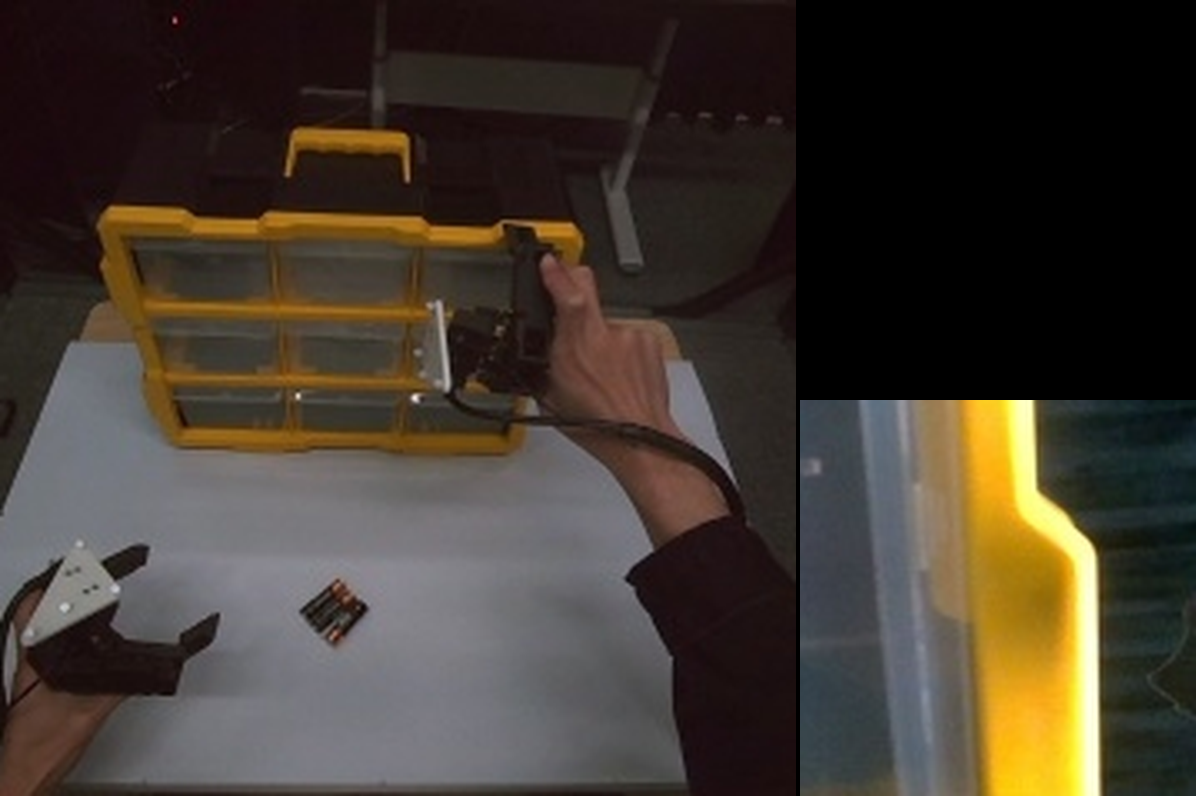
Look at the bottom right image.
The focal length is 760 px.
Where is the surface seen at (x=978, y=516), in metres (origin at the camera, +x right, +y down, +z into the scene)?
(-0.003, -0.011, 0.105)

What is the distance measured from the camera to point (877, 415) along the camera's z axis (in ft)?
0.344

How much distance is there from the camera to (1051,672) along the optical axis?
11.7 centimetres

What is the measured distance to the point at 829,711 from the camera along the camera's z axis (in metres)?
0.132

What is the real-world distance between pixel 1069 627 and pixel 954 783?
0.034m

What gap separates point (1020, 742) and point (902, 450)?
4.7 centimetres

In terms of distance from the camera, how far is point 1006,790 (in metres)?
0.123

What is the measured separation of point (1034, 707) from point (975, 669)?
10mm

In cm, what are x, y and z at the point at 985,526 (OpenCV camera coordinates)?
(-0.2, -1.0, 10.6)

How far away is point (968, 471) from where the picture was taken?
0.103 metres

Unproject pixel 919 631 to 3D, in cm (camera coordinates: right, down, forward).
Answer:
(-1.2, 0.5, 11.9)

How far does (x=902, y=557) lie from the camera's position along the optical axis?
11.3 centimetres

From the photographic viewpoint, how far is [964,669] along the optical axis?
11.9cm

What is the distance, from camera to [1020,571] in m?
0.109

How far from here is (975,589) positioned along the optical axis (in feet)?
0.361
